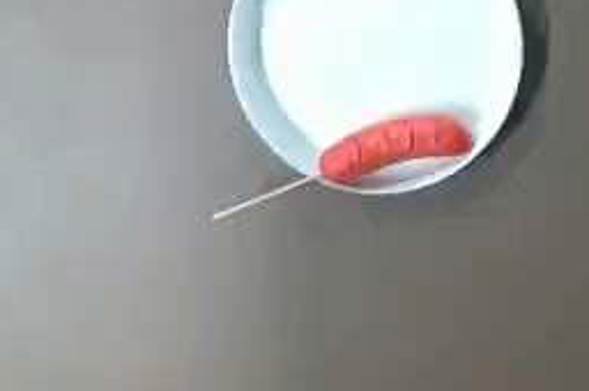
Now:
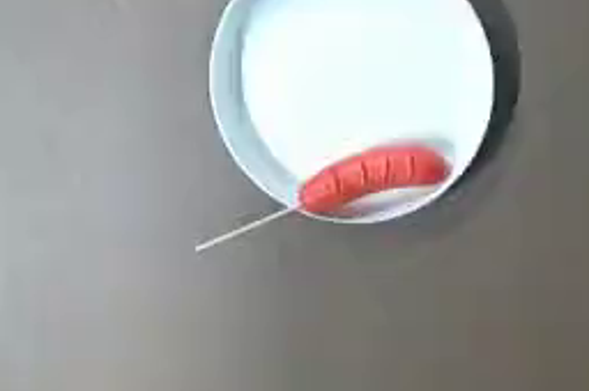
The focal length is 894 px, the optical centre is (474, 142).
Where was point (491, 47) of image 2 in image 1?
[520, 16]
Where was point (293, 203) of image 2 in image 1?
[312, 172]
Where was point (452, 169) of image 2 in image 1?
[476, 140]
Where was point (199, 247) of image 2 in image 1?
[214, 217]
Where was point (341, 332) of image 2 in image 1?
[359, 304]
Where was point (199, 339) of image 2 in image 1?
[213, 309]
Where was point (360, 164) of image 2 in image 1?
[382, 133]
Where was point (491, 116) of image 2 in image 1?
[518, 87]
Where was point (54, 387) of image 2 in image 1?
[64, 356]
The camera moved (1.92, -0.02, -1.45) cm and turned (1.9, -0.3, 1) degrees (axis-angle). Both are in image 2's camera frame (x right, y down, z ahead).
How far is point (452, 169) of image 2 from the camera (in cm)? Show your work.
In image 1: (476, 140)
Lens distortion: small
Without the rotation = (476, 140) rotated by (-1.9, 0.3, -1) degrees = (481, 170)
Shift in x = 481 - 452 = 29 px
Pixels from centre = 481 - 474 = 7 px
Depth = (focal length * move right - pixels from centre * move ahead) / shift = (894 * 1.92 - 7 * (-1.45)) / 29 = (1716.48 - (-10.15)) / 29 = 1726.63 / 29 = 59.5 cm
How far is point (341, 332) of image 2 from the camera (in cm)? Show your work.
In image 1: (359, 304)
Lens distortion: small
Without the rotation = (359, 304) rotated by (-1.9, 0.3, -1) degrees = (366, 337)
Shift in x = 366 - 341 = 25 px
Pixels from centre = 366 - 474 = -108 px
Depth = (focal length * move right - pixels from centre * move ahead) / shift = (894 * 1.92 - (-108) * (-1.45)) / 25 = (1716.48 - 156.6) / 25 = 1559.88 / 25 = 62.4 cm
